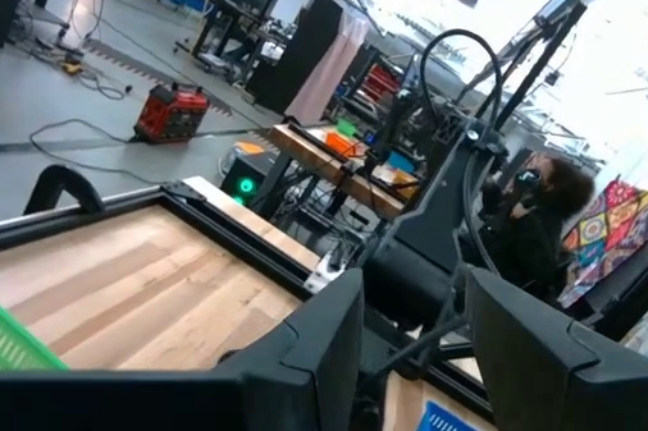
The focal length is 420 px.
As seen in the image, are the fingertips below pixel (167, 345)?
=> No.
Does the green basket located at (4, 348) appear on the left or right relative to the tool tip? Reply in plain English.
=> That's left.
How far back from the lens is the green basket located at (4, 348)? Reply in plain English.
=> Approximately 12.8 inches.
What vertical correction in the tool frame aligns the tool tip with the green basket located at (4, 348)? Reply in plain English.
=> Just 6.1 inches down.
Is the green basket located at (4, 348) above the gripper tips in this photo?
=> No.
